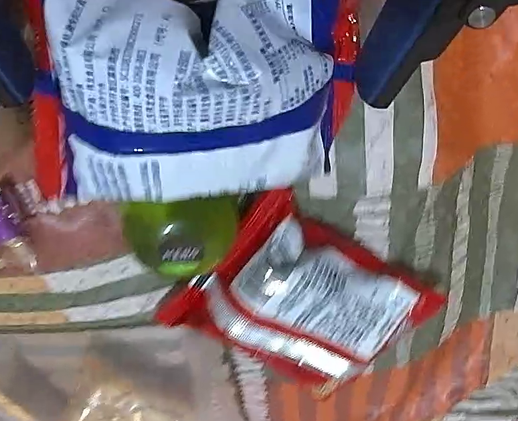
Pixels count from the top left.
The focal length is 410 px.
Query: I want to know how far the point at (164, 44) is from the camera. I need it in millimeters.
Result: The range from the camera to the point at (164, 44) is 85 mm.
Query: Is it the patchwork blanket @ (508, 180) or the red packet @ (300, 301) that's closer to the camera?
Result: Out of the patchwork blanket @ (508, 180) and the red packet @ (300, 301), closest to the camera is the red packet.
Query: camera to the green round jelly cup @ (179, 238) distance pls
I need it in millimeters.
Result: The green round jelly cup @ (179, 238) has a depth from the camera of 137 mm.
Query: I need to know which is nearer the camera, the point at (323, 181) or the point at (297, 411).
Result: For the point at (323, 181) versus the point at (297, 411), closer to the camera is the point at (323, 181).
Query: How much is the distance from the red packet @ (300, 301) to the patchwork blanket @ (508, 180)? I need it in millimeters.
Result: The straight-line distance between the red packet @ (300, 301) and the patchwork blanket @ (508, 180) is 144 mm.
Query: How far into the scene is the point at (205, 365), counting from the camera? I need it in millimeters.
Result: The camera is separated from the point at (205, 365) by 189 mm.
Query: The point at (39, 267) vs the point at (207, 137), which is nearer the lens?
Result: Of the point at (39, 267) and the point at (207, 137), nearest the camera position is the point at (207, 137).
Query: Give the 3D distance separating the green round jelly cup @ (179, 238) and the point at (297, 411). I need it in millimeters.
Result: The vector from the green round jelly cup @ (179, 238) to the point at (297, 411) has a length of 188 mm.
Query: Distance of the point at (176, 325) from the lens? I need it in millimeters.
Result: As far as I can tell, the point at (176, 325) is 193 mm from the camera.
